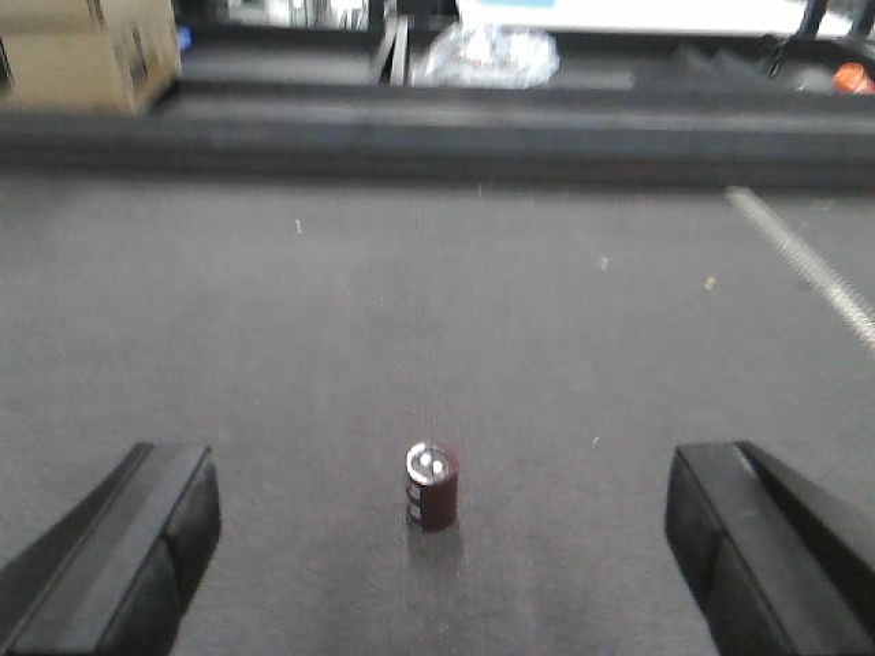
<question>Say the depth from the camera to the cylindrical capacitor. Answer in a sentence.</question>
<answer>I'd say 38.5 centimetres.</answer>
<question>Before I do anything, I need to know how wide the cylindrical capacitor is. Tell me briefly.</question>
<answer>roughly 3.0 centimetres</answer>
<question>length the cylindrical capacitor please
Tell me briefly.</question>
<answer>Approximately 5.2 centimetres.</answer>
